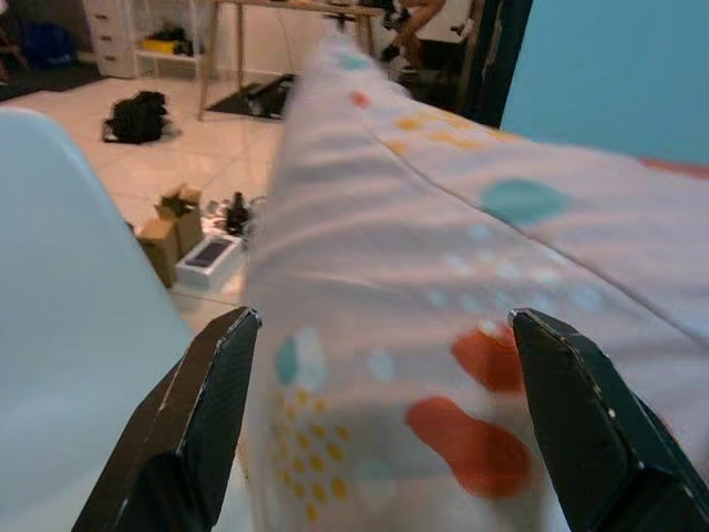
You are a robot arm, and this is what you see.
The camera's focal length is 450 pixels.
Where along the depth axis is pixel <589, 421>, counting from the camera?
Answer:
The depth of pixel <589, 421> is 7.6 centimeters.
What's the depth to pixel <397, 472>?
Answer:
Along the camera's viewing axis, pixel <397, 472> is 11.6 centimeters out.
Taking depth into account, what's the distance between pixel <510, 28> and pixel <476, 290>?
Answer:
The Euclidean distance from pixel <510, 28> to pixel <476, 290> measures 34.6 centimeters.
Tell me the distance from the viewpoint to pixel <605, 114>.
Answer:
In camera coordinates, pixel <605, 114> has a depth of 41.3 centimeters.
Quick one: depth of pixel <397, 406>?
Answer:
The scene depth at pixel <397, 406> is 12.1 centimeters.
depth from camera for pixel <336, 453>
Answer:
Relative to the camera, pixel <336, 453> sits at a depth of 12.8 centimeters.
Camera-to-pixel <476, 290> range?
Answer:
The image puts pixel <476, 290> at a depth of 13.8 centimeters.
